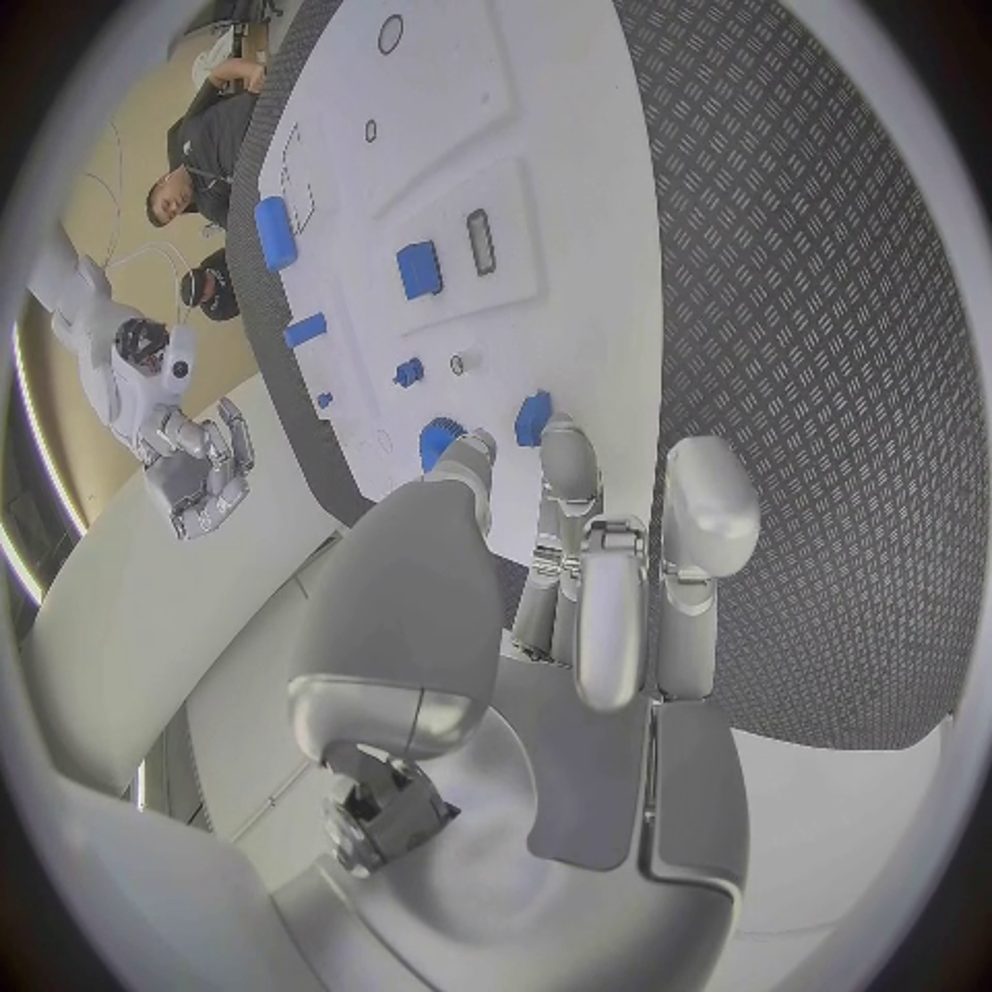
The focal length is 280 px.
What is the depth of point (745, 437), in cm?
9.5
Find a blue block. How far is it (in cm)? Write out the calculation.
Location: (418, 263)
Edge pixels: (413, 244), (425, 294)
Apparent size = sqrt((425 - 413)**2 + (294 - 244)**2) = 51 px
Real size ~ 2.3 cm
Depth = focal length * real size / apparent size = 280 * 2.3 / 51 = 12.6 cm
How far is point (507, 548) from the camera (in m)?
0.24
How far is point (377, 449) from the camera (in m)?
0.29
